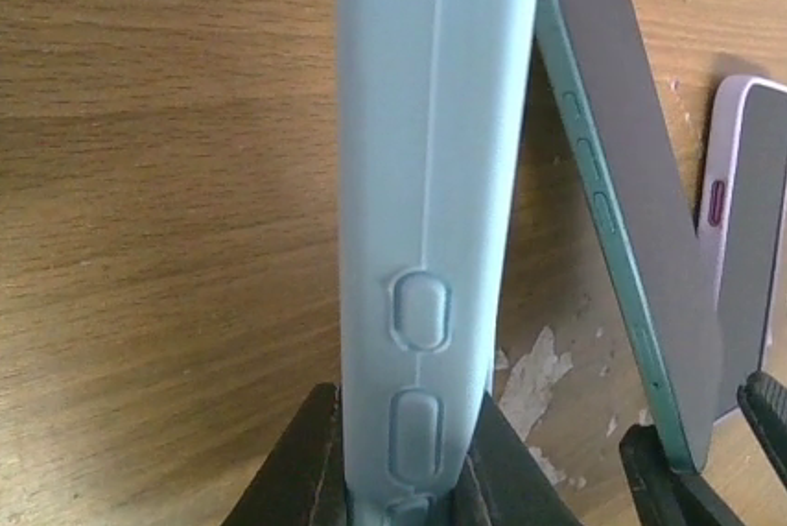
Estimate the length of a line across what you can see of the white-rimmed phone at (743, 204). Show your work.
Actual span ≈ 14.0 cm
Edge pixels: (718, 404), (759, 78)
Span in pixels = √((759 - 718)² + (404 - 78)²) = 329 px
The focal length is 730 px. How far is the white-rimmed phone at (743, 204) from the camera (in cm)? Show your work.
Distance = focal length · actual span / span in pixels = 730 · 14.0 / 329 = 31.1 cm
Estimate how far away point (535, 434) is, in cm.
23.4
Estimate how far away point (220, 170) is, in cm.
14.3
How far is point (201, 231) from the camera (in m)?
0.142
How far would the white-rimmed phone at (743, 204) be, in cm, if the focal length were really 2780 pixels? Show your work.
Distance = focal length · actual span / span in pixels = 2780 · 14.0 / 329 = 118.3 cm
